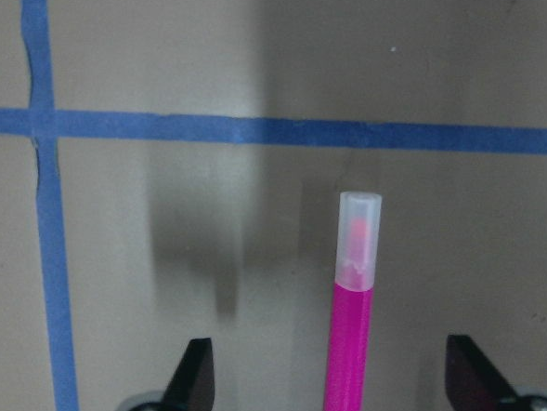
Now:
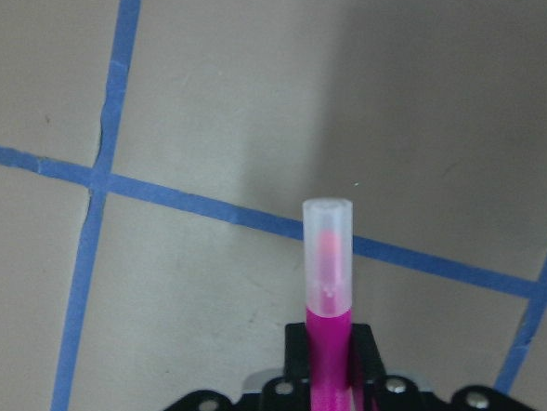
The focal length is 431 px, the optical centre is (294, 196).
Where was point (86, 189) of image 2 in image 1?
[28, 139]
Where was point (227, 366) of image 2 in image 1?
[273, 339]
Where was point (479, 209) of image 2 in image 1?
out of view
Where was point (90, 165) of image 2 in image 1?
[25, 105]
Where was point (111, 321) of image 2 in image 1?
[107, 312]
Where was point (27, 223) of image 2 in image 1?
out of view
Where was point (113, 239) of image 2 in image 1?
[82, 201]
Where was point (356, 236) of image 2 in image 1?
[407, 124]
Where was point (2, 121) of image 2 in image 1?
out of view
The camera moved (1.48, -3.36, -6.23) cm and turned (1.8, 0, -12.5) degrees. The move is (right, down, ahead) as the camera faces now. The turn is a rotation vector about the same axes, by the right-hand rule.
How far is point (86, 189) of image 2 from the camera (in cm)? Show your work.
In image 1: (28, 139)
Lens distortion: small
Without the rotation = (28, 139) rotated by (-1.8, 0, 12.5) degrees = (47, 97)
Disparity in y = 97 - 189 = -92 px
Pixels from centre = 97 - 196 = -99 px
Depth = (focal length · move down - pixels from centre · move ahead) / disparity = (431 · (-3.36) - (-99) · (-6.23)) / (-92) = (-1448.16 - 616.77) / (-92) = -2064.93 / (-92) = 22.4 cm
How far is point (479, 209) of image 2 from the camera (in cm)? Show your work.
In image 1: out of view, so can't triangulate
Estimated depth ≈ 22.3 cm
